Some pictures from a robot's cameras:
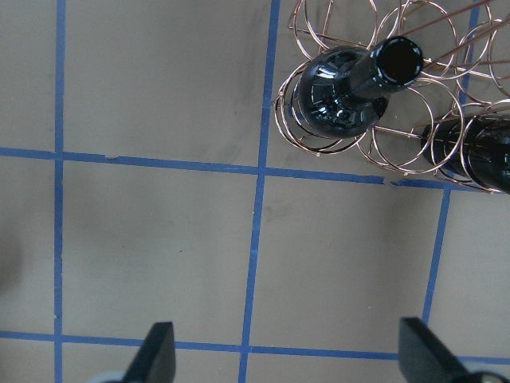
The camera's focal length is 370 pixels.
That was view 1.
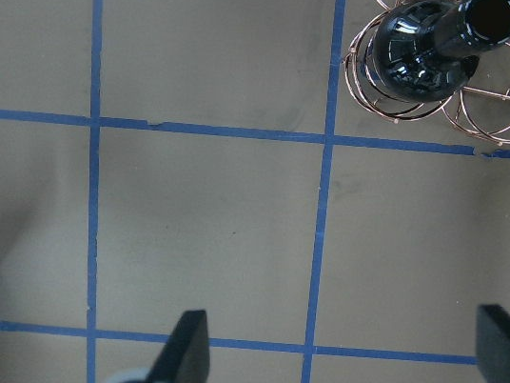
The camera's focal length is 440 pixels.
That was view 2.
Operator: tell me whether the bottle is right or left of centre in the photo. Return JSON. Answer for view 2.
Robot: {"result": "right"}
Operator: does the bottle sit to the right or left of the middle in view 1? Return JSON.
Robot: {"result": "right"}
